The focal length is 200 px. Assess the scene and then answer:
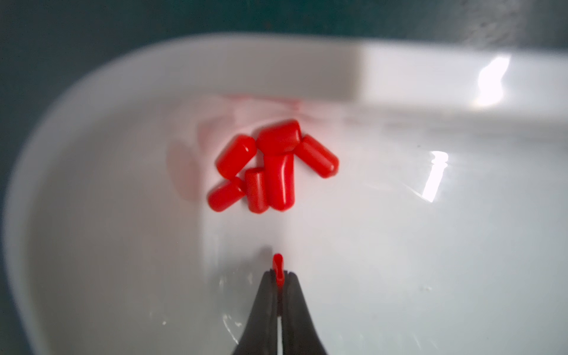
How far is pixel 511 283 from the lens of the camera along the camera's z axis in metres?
0.088

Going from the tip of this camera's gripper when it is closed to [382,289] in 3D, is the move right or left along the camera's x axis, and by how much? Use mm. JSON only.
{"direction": "right", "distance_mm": 50}

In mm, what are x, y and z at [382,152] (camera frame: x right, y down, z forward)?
(41, -8, 81)

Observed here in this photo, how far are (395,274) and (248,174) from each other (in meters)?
0.083

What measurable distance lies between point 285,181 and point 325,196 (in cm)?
2.0

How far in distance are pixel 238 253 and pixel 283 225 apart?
0.030 metres

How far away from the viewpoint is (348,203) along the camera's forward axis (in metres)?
0.089

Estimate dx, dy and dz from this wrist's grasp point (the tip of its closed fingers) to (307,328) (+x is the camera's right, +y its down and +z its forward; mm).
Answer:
(8, -5, -33)

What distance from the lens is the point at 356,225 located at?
0.092 metres

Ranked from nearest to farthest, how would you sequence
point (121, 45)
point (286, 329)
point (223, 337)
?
1. point (286, 329)
2. point (121, 45)
3. point (223, 337)

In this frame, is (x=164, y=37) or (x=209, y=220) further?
(x=209, y=220)

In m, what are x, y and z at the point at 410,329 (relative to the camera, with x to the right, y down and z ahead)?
(0.067, 0.076, 0.103)

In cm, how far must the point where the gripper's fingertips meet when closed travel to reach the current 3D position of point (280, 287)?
0.8

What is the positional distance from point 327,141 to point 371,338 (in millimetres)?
104

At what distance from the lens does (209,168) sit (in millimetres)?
94

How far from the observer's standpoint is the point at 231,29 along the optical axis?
0.078 m

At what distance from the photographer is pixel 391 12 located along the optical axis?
0.070 metres

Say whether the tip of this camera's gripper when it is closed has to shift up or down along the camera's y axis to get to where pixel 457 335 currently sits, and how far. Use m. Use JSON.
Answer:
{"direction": "down", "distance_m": 0.026}

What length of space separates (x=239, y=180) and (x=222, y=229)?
2.9cm

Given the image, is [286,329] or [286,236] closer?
[286,329]

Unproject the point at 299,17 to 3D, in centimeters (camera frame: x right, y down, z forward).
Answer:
(0.7, -5.5, 7.4)

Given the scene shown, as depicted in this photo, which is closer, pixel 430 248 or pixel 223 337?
pixel 430 248

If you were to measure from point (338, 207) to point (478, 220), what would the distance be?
57 millimetres

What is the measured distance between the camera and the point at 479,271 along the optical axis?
0.291 feet

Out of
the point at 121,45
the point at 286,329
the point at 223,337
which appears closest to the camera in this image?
the point at 286,329

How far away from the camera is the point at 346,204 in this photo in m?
0.090

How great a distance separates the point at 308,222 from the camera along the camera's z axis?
9.5 cm
